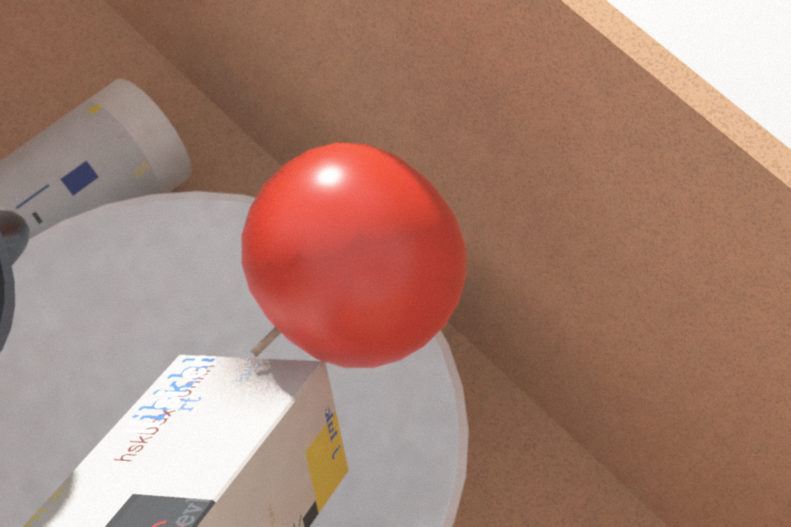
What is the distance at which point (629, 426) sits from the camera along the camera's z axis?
61.8cm

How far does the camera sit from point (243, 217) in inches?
25.50

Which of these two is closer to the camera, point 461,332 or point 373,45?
point 373,45

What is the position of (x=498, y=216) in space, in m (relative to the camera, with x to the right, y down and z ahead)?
(0.033, -0.015, 0.595)

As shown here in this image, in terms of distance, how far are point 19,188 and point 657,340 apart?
237 mm

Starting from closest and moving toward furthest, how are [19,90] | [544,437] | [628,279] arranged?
[628,279]
[544,437]
[19,90]

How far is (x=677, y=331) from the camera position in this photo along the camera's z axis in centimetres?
54.9

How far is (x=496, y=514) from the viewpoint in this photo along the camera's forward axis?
0.645 meters

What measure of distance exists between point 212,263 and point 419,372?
0.087 meters

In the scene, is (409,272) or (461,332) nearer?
(409,272)

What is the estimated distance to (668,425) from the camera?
0.594 meters

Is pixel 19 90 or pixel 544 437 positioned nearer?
pixel 544 437

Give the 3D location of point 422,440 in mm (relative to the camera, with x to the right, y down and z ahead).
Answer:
(9, 61, 627)

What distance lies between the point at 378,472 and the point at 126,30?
224 mm

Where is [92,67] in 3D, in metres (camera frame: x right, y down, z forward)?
(-0.121, -0.079, 0.737)

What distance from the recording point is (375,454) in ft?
2.103

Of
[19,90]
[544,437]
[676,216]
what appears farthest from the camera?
[19,90]

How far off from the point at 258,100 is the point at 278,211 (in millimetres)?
184

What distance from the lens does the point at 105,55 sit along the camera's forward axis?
0.740 meters

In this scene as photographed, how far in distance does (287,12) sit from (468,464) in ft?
0.562

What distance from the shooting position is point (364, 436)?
2.118 feet

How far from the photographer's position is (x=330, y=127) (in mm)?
655

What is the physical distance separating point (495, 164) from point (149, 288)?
15.4 cm
